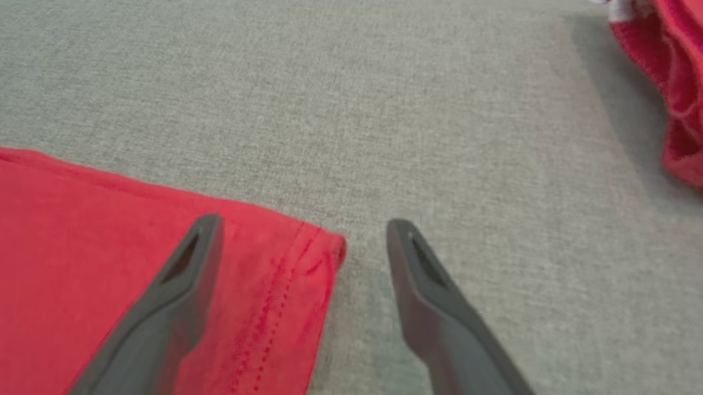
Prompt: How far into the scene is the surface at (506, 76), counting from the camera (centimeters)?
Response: Approx. 19.0 cm.

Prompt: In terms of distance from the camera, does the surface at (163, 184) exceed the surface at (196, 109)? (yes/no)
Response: No.

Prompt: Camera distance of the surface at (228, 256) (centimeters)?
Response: Approx. 12.4 cm.

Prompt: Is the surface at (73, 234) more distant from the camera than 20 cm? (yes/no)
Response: No.

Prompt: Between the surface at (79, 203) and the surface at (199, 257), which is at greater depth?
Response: The surface at (79, 203).

